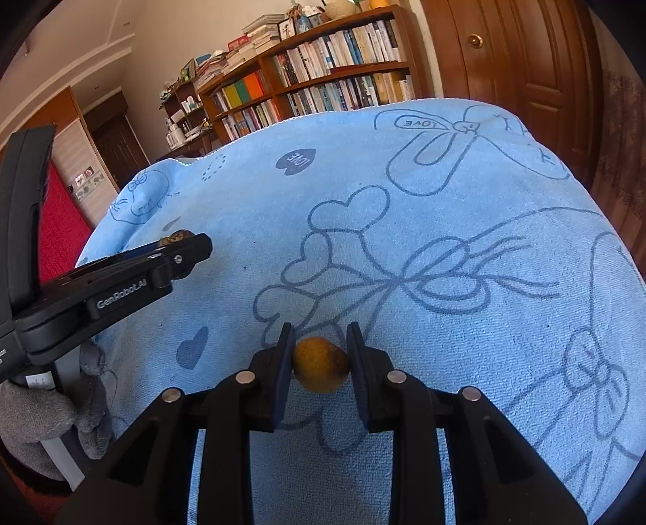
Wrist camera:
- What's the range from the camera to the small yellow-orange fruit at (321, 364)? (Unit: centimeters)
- 10.0 centimeters
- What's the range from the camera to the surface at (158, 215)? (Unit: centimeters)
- 38.8 centimeters
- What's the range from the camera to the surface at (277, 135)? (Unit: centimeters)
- 41.1 centimeters
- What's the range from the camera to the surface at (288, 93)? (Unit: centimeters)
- 118.9 centimeters
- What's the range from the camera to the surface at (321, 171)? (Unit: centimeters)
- 28.5 centimeters
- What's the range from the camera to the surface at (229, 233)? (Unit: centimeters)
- 25.7 centimeters
